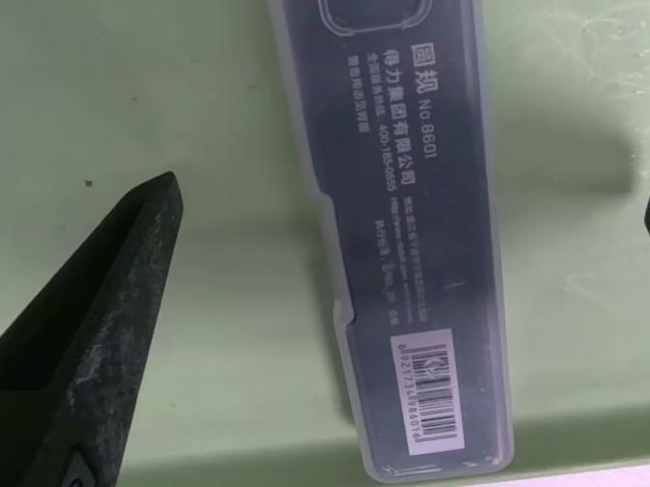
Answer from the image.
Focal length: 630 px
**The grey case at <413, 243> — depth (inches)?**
4.8 in.

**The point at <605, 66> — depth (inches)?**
4.7 in.

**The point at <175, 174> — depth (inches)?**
5.2 in.

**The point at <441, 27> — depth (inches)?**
4.1 in.

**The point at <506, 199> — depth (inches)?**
5.2 in.

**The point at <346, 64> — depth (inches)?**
4.2 in.

